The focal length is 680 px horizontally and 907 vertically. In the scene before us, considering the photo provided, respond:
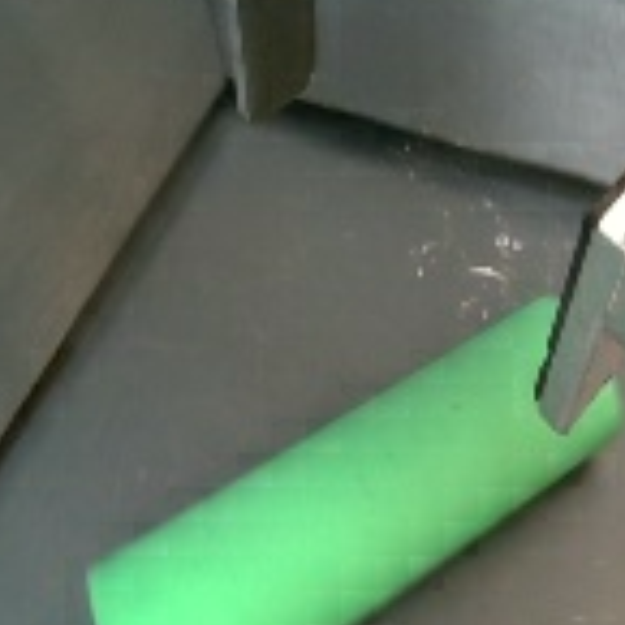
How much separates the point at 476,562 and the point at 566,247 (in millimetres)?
110

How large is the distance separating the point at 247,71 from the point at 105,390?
117mm

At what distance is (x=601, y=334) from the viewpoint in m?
0.120

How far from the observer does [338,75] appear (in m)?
0.297

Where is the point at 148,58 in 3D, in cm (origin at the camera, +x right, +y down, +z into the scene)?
(-6.7, -7.8, 28.7)

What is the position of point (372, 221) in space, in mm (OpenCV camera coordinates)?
(25, -27, 272)

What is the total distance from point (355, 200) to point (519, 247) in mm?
68

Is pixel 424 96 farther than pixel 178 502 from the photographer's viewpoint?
Yes

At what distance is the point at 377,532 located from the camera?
17.4 centimetres

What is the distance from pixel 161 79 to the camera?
28.9 centimetres

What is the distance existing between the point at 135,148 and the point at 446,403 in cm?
15.4

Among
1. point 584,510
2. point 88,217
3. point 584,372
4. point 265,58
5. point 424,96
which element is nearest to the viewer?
point 584,372

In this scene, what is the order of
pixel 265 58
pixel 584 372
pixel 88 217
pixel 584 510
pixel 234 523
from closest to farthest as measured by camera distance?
1. pixel 584 372
2. pixel 265 58
3. pixel 234 523
4. pixel 584 510
5. pixel 88 217

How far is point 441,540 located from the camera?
179 mm

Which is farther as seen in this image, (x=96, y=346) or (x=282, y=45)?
(x=96, y=346)

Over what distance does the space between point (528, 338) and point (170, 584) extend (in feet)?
0.376

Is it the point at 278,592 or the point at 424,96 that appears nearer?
the point at 278,592

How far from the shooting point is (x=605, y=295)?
4.54 inches

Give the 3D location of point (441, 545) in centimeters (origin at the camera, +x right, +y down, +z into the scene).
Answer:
(3.5, 4.8, 18.0)

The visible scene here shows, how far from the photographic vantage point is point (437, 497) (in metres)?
0.179

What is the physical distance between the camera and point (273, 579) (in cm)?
16.8

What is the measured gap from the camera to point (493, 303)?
246 mm

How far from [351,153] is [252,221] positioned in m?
0.052
